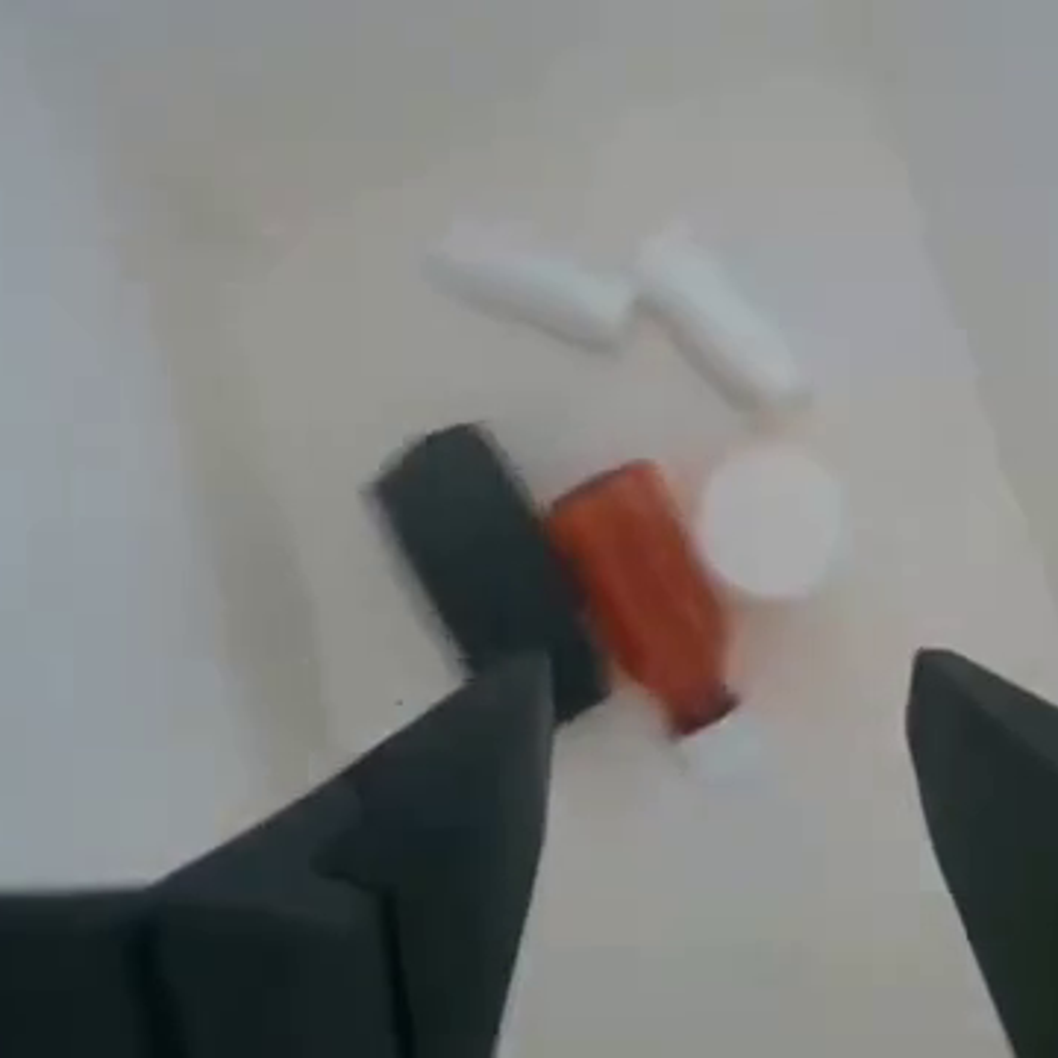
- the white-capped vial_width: 4.4 cm
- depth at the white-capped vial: 27.3 cm
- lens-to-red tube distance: 29.0 cm
